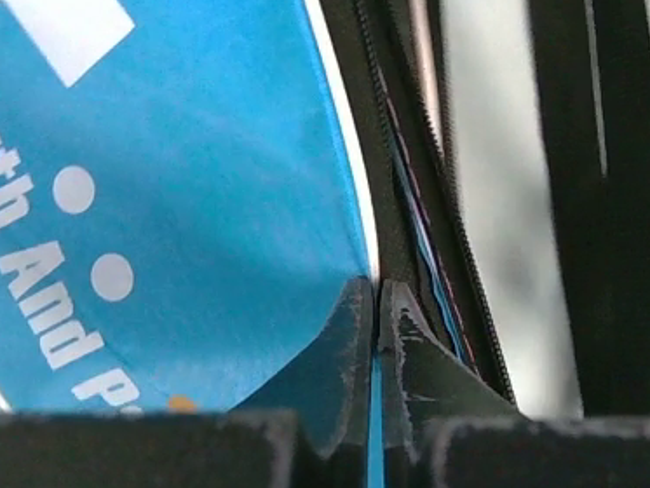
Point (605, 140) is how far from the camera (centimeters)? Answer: 21.2
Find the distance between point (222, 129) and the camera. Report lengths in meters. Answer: 0.153
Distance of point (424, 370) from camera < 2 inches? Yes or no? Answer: no
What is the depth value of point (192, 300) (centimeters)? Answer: 16.2
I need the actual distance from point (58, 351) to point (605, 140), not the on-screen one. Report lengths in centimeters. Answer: 17.5
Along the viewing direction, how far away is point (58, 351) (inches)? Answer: 7.2
